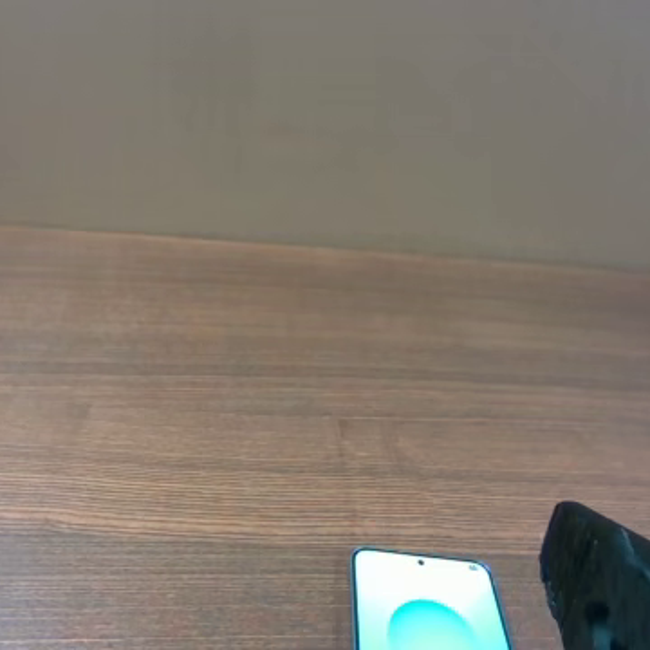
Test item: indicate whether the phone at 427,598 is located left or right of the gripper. I'd say right.
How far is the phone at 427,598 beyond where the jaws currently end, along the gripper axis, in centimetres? 11.6 cm ahead.
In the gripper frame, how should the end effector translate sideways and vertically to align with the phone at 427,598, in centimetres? Go 7.8 cm right and 16.0 cm down.
